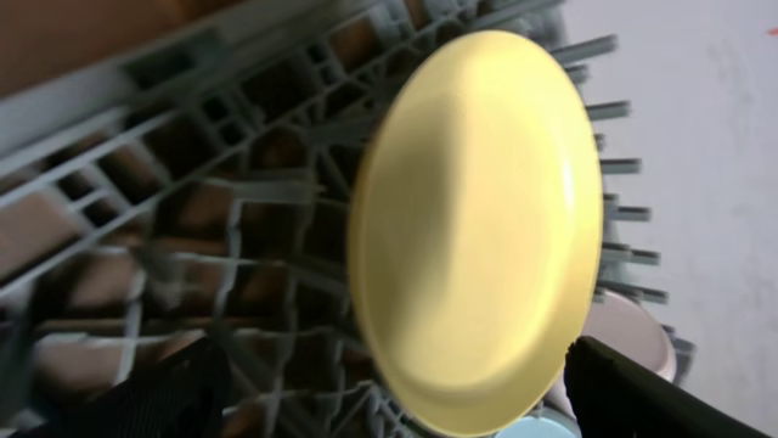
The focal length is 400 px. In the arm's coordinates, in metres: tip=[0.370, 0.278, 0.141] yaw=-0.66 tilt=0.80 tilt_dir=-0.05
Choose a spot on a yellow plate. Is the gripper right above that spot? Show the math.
Yellow plate: pixel (477, 218)
Spot straight below the gripper: (212, 276)
Gap right in the picture ≈ 0.106 m
Gap up in the picture ≈ 0.032 m
Picture right, in the arm's axes = (cos(yaw), sin(yaw)) = (cos(-0.66), sin(-0.66)) = (0.790, -0.613)
Picture up, in the arm's axes = (-sin(yaw), cos(yaw)) = (0.613, 0.790)
Move = gap right × picture right + gap up × picture up = 0.106 × (0.790, -0.613) + 0.032 × (0.613, 0.790) = (0.103, -0.040) m
Goal = tip + move = (0.370, 0.278) + (0.103, -0.040) = (0.473, 0.238) m
Distance to move = √(0.103² + (-0.040)²) = 0.110 m
Lined up (within 0.02 m)? 0.110 ≥ 0.02, so no
